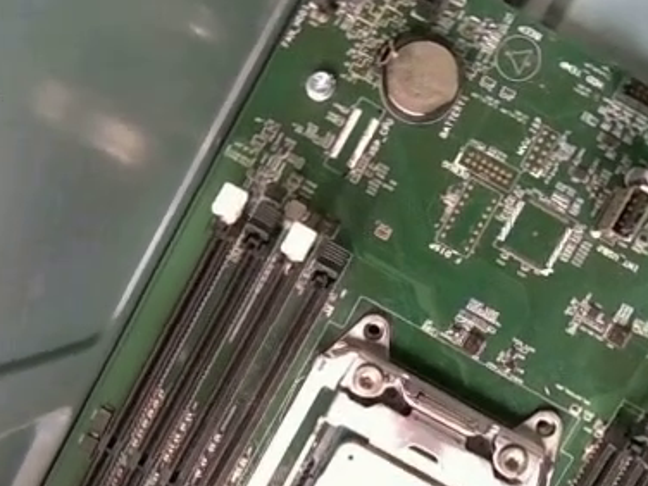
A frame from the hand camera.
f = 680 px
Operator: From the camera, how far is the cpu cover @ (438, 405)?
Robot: Roughly 7.3 inches
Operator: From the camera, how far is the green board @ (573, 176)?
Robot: Roughly 7.4 inches
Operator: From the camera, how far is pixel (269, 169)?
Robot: Roughly 7.7 inches
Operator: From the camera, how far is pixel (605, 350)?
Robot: Roughly 7.4 inches
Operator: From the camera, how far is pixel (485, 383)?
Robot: Roughly 7.5 inches
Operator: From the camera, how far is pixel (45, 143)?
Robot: Roughly 4.5 inches
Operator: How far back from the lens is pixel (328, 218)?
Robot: Roughly 7.6 inches
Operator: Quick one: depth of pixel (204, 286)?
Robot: Roughly 7.5 inches
